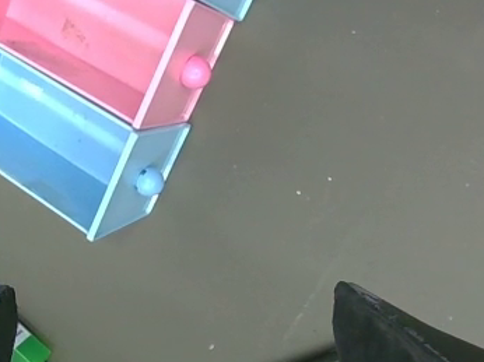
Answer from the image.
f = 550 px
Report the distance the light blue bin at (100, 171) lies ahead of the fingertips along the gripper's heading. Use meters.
0.210 m
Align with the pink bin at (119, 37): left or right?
Left
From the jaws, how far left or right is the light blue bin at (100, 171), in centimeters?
5.3 cm left
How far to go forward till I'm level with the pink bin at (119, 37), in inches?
10.3 in
